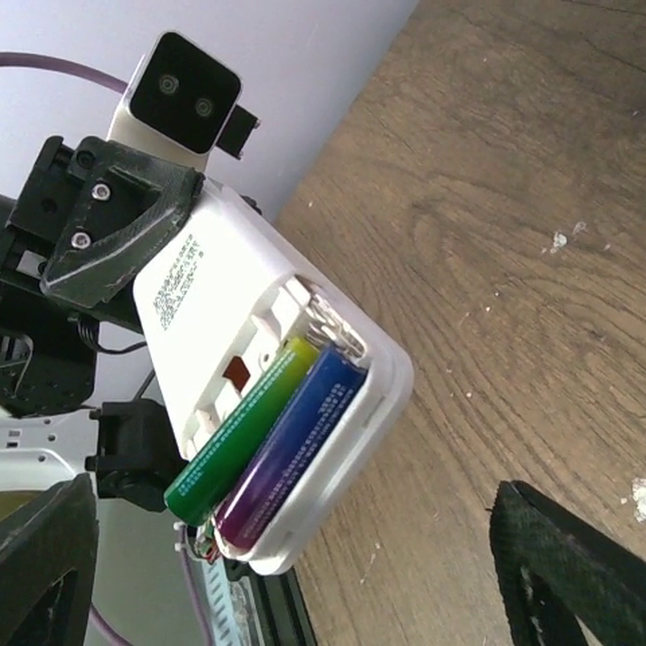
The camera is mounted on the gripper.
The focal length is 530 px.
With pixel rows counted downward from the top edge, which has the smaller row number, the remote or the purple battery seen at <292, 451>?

the remote

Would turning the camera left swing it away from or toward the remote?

toward

